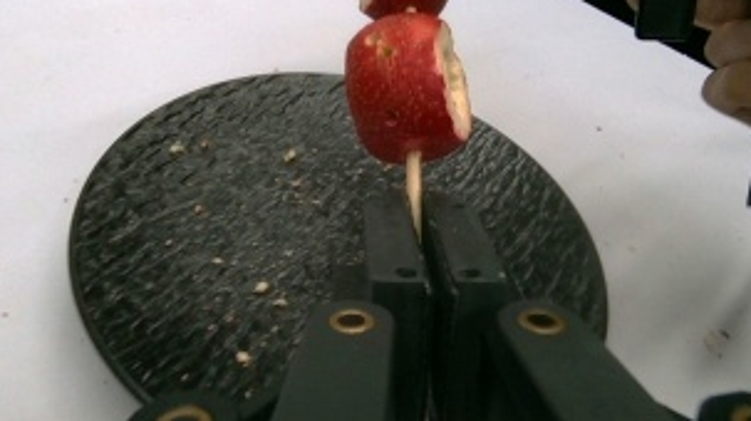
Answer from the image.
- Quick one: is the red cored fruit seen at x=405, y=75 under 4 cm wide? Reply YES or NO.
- YES
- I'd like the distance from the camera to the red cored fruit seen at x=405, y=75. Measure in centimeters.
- about 9 cm
